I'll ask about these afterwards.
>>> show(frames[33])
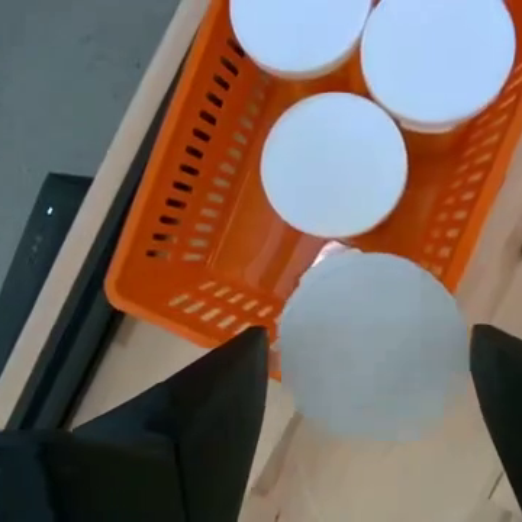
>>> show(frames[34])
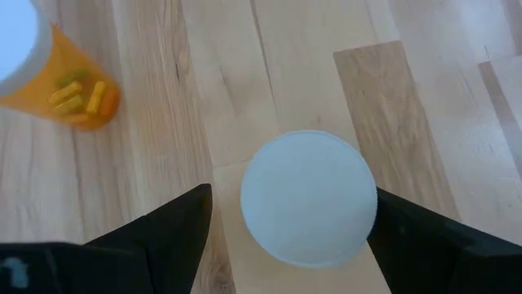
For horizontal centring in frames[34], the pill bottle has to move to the right.
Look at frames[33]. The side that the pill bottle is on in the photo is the right.
